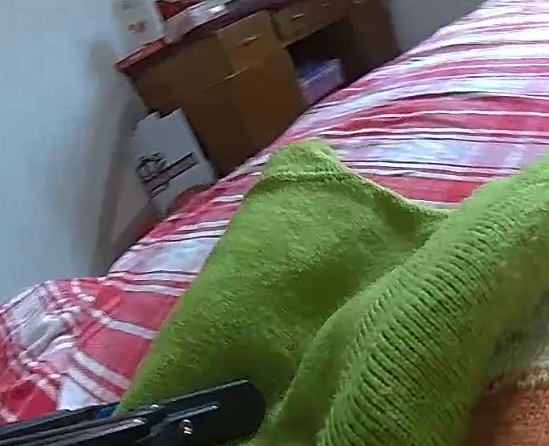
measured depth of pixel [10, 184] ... 1.65 m
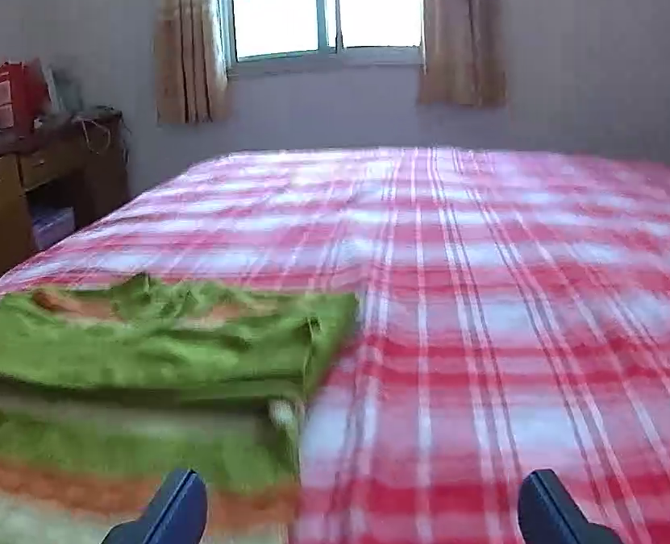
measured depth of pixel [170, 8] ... 2.04 m
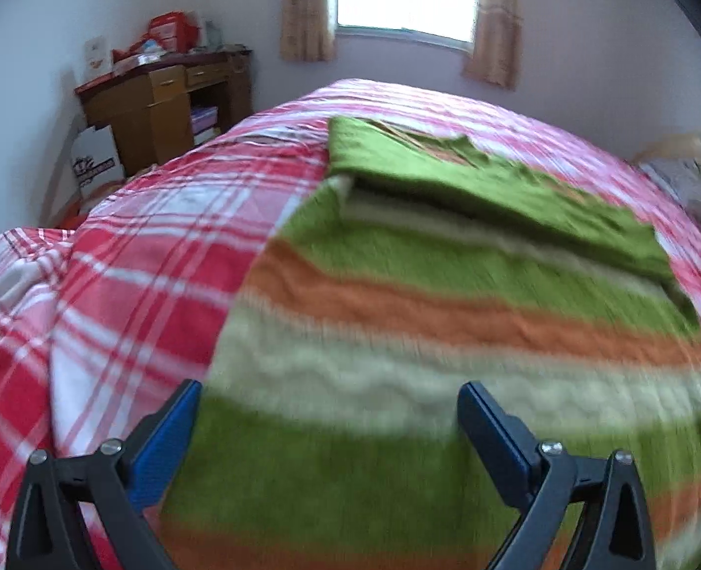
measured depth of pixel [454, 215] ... 0.20 m
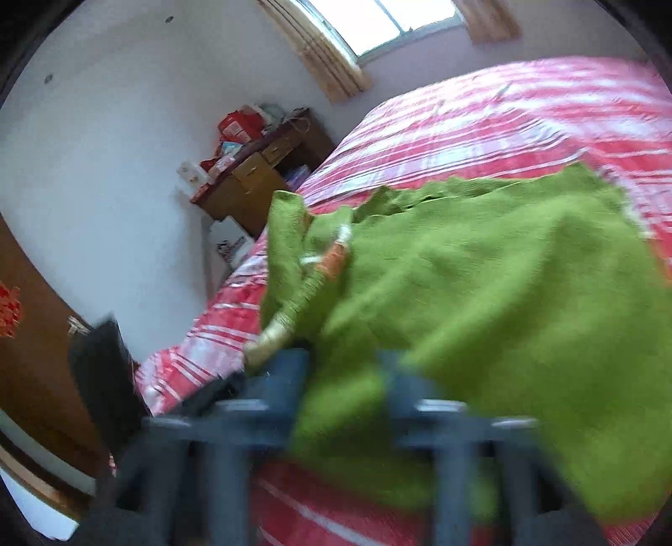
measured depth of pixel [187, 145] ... 1.60 m
